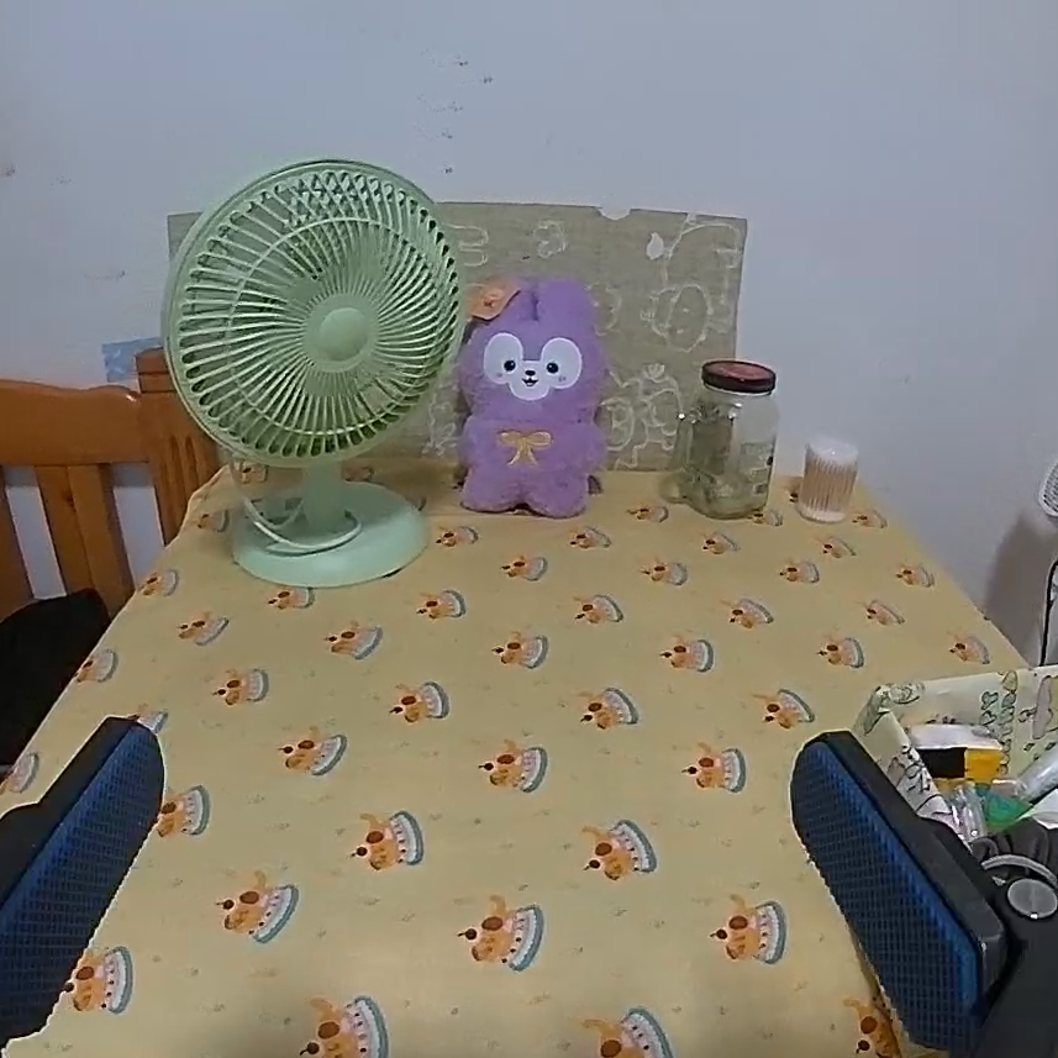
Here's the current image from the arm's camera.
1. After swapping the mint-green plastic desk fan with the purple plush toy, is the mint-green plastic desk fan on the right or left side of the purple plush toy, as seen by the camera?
right
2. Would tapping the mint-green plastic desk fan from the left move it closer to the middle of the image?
yes
